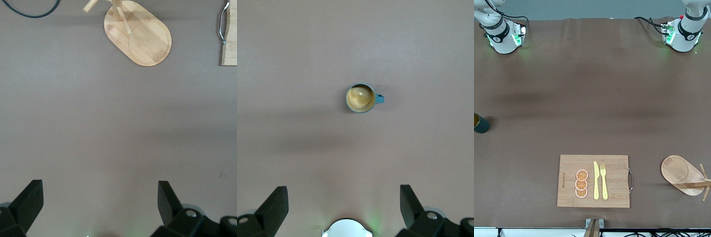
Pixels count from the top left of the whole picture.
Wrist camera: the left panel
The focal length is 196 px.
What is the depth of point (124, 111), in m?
0.63
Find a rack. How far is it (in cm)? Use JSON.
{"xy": [143, 38], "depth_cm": 58.0}
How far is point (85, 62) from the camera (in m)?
0.61
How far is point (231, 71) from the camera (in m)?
0.60
